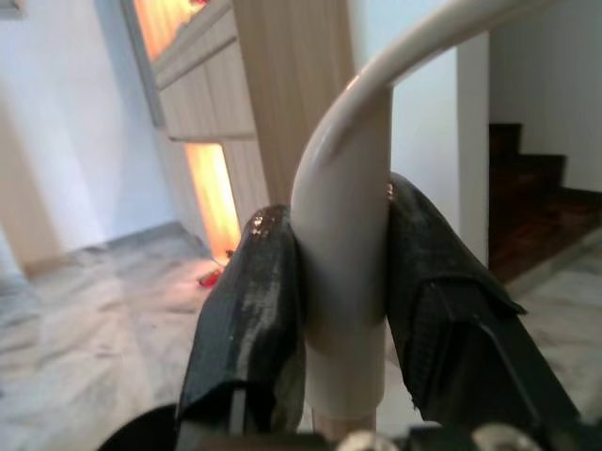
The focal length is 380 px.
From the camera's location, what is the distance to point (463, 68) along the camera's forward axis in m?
0.99

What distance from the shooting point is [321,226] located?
0.07 meters

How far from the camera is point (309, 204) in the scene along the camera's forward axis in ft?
0.23

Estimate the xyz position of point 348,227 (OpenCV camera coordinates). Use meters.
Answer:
(0.009, 0.001, 0.071)

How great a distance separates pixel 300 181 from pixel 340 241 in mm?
14

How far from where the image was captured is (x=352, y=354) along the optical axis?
0.09 m

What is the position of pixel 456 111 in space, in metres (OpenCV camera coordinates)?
(0.417, -0.291, 1.015)

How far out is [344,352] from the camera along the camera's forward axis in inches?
3.35

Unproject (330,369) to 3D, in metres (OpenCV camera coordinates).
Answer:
(0.007, 0.035, 0.088)

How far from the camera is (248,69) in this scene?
110.9 cm

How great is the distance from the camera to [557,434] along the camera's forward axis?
0.297 ft

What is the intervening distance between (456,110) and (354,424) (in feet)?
3.48

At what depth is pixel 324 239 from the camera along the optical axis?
0.239 ft

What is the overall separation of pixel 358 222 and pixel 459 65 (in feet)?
3.56

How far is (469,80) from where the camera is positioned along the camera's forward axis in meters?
1.01

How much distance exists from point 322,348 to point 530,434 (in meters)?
0.05

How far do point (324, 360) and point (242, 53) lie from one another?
1.14 meters
